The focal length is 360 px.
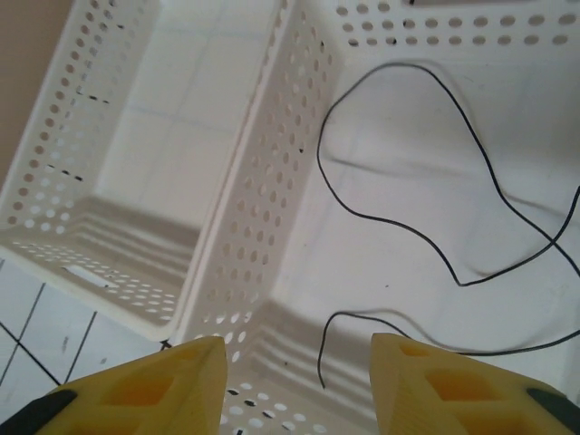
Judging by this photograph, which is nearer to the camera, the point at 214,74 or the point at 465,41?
the point at 465,41

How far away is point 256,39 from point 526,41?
0.228 meters

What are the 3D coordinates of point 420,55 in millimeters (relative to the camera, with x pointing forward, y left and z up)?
(252, -93, 117)

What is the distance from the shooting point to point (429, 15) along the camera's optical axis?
8.57 inches

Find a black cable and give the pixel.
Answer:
[460, 282]

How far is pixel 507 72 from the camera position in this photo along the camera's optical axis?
0.233m

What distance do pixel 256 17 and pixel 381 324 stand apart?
0.308 metres

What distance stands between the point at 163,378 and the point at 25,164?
0.370 m

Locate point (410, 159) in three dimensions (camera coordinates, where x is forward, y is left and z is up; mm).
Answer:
(256, -86, 44)

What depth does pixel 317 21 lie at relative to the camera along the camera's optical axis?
0.811 ft

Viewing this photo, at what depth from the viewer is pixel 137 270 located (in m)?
0.350

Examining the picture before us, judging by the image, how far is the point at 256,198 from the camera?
0.785 feet

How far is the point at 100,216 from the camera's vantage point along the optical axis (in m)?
0.389

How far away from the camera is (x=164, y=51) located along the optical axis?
404 mm

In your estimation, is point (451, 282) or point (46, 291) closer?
point (451, 282)

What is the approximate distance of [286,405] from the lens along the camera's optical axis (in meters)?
0.240

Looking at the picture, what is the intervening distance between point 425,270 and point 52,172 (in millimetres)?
369

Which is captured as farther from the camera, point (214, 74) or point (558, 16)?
point (214, 74)
